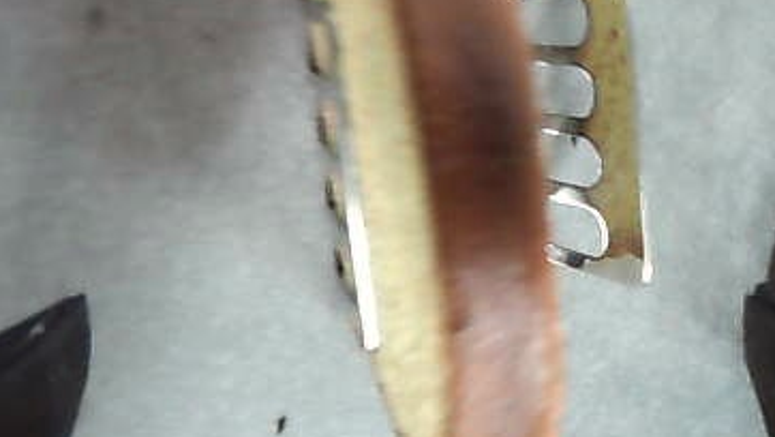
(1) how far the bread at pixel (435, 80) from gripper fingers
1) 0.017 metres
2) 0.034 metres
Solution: 2
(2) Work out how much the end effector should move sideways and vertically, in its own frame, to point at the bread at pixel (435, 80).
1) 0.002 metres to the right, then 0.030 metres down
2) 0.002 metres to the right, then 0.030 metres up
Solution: 2
